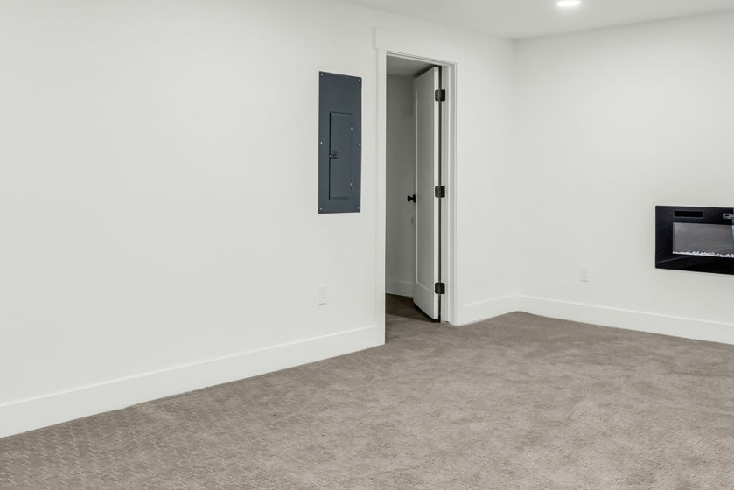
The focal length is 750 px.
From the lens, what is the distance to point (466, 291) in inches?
249

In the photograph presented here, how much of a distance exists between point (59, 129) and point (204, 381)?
1.68 meters

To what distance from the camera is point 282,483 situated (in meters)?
3.13

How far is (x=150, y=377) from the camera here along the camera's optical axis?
4135 millimetres

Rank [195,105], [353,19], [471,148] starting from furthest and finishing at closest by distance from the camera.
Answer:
[471,148], [353,19], [195,105]

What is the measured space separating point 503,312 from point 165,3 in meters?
4.02

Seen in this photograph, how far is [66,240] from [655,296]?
444 centimetres

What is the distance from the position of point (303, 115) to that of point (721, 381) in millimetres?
3052

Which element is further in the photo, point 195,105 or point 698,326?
point 698,326

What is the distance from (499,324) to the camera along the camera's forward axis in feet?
20.7

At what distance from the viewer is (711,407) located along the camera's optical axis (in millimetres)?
4200

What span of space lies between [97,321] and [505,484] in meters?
2.18

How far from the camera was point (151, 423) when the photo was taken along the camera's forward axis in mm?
3816

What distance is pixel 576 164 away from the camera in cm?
635

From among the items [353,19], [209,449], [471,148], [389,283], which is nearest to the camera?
[209,449]

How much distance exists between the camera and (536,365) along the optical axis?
503 centimetres

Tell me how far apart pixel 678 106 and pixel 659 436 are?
2.99m

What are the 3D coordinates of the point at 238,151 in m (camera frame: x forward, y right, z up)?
(4.51, -0.80, 0.58)

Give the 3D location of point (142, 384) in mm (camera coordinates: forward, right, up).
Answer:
(4101, -1239, -747)

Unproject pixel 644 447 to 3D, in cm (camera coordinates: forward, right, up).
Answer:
(360, 127, -92)

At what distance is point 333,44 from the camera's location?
5018 millimetres

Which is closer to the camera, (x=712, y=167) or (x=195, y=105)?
(x=195, y=105)

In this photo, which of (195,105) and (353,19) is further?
(353,19)
